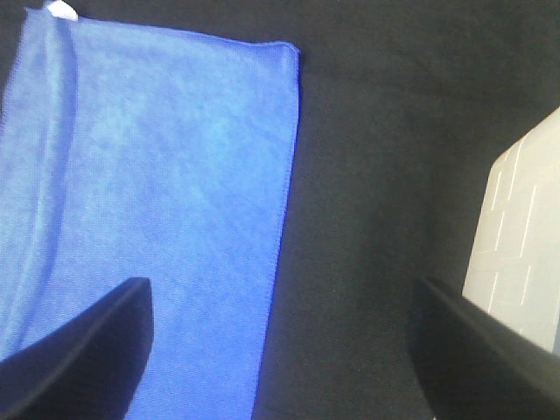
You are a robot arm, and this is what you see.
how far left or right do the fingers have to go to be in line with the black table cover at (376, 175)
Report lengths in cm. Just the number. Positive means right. 10
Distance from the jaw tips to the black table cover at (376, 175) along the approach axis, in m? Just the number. 0.30
